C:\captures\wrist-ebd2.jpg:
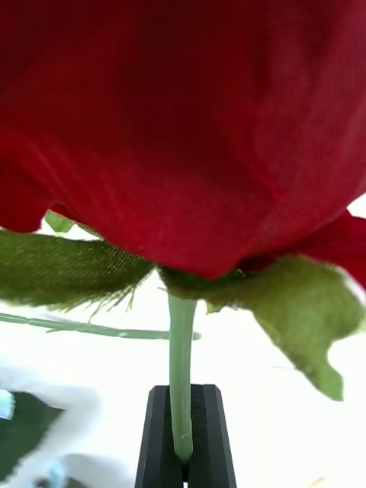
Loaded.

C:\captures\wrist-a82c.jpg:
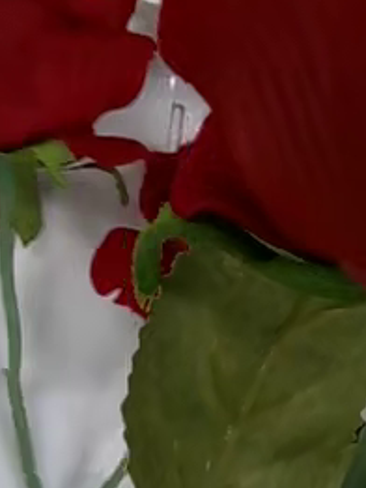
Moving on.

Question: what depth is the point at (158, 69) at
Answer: 29.2 centimetres

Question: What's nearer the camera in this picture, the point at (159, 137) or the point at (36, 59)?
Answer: the point at (36, 59)

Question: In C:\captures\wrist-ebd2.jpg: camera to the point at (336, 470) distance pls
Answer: 27.0 centimetres

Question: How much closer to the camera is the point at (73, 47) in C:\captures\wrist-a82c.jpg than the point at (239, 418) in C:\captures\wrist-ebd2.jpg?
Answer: 3.5 centimetres

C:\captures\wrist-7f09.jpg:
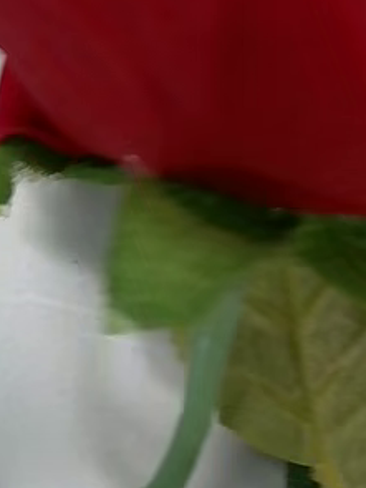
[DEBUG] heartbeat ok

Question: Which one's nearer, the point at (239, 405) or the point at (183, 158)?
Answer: the point at (183, 158)

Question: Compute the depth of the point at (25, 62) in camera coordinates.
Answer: 6.0 centimetres

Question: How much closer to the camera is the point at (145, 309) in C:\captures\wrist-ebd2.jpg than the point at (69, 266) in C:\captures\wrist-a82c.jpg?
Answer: 5.4 centimetres

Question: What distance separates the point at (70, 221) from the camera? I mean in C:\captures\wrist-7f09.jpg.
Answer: 10.6 centimetres

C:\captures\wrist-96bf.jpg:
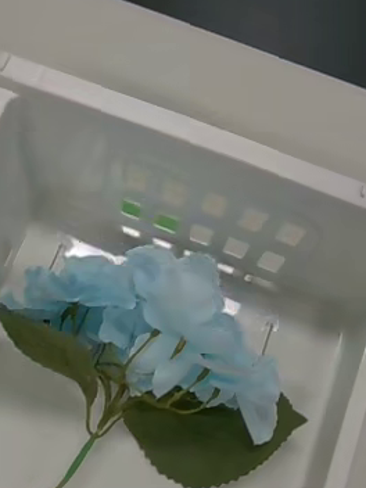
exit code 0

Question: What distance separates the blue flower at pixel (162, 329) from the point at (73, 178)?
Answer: 12.4 centimetres

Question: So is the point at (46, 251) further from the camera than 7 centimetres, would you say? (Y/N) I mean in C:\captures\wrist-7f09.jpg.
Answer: Y

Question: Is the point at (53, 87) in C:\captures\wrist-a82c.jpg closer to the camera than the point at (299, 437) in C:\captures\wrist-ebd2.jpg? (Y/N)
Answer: Y

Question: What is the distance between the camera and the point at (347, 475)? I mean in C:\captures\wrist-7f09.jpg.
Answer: 10.3 centimetres

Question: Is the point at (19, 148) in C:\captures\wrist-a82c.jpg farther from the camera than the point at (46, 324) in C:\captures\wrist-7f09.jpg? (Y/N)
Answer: Y

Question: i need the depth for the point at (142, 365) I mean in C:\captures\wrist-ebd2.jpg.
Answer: 23.8 centimetres

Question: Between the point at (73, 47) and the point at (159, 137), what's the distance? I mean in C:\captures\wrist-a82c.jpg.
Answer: 7.9 centimetres

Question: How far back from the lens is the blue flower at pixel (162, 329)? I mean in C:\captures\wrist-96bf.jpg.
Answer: 28.9 centimetres

